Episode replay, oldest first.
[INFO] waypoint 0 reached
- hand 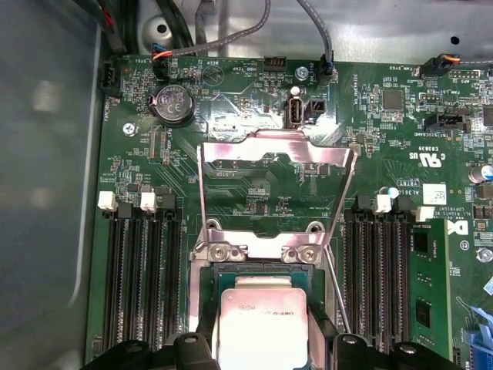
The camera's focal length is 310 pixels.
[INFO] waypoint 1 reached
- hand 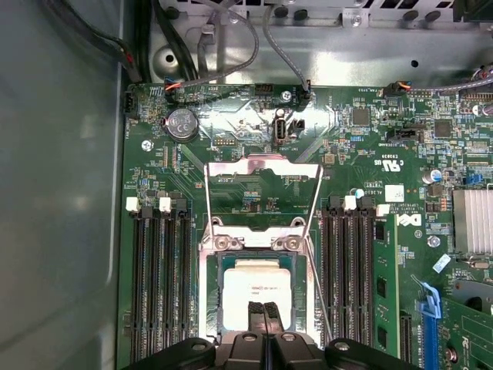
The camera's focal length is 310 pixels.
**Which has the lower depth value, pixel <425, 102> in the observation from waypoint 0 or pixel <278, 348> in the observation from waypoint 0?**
Pixel <278, 348> in the observation from waypoint 0.

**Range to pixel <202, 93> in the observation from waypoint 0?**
The camera is 171 mm from pixel <202, 93> in the observation from waypoint 0.

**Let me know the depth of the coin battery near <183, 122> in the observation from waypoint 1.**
It's roughly 203 mm from the lens.

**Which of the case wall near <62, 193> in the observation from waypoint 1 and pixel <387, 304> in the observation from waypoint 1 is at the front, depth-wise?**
It looks like the case wall near <62, 193> in the observation from waypoint 1 is nearer.

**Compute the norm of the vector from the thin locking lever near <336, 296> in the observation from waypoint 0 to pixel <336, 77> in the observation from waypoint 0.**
The distance is about 121 mm.

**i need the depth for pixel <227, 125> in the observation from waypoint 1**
Depth: 209 mm.

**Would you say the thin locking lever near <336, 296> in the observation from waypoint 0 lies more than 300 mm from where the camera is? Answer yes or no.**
no

